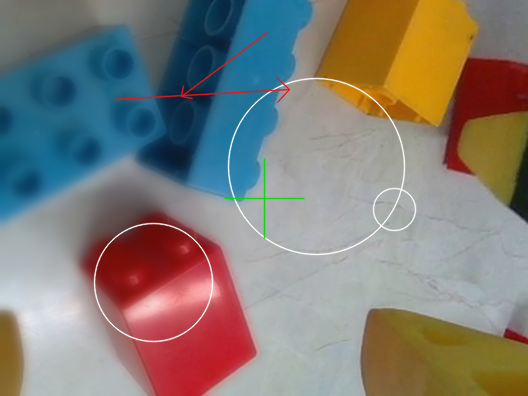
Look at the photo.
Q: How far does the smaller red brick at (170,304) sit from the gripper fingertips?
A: 5.4cm
